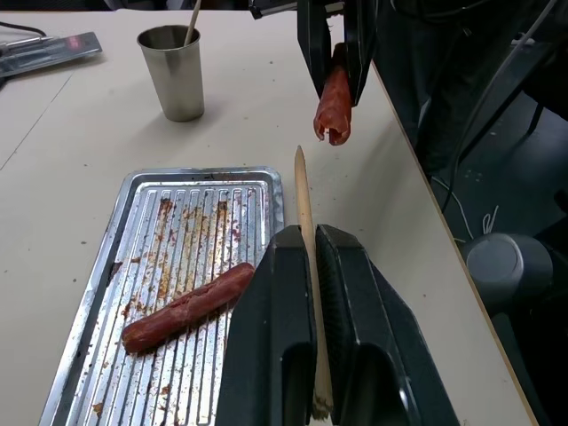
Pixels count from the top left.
the cup broader than 3 cm
yes
Okay, and how long is the cup (cm)? Leave out the unit.
9.9
I need to know which of the cup and the wooden skewer is farther from the camera.
cup
